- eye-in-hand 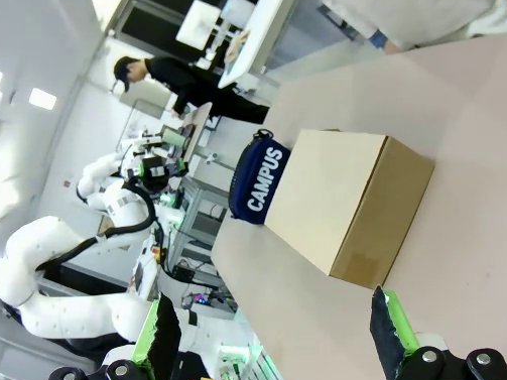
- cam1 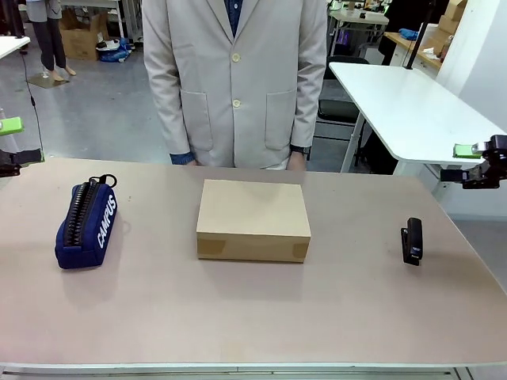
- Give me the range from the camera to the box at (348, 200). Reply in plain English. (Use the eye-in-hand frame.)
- The box at (348, 200) sits about 1.4 ft away.
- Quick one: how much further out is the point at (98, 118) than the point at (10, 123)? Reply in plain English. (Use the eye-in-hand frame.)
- Approximately 7.8 ft.
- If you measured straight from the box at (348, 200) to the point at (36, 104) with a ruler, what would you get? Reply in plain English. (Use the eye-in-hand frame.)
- It's about 14.1 ft.
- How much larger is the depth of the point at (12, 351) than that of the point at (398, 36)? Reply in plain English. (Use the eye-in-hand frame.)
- The point at (12, 351) sits 8.0 ft further back.
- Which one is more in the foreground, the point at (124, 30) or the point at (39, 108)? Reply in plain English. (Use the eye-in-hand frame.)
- The point at (39, 108) is the nearer one.
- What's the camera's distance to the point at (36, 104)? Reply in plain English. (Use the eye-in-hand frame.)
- Looks like 12.1 ft.
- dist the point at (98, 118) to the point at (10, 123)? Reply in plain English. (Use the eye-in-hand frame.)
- Looks like 8.0 ft.
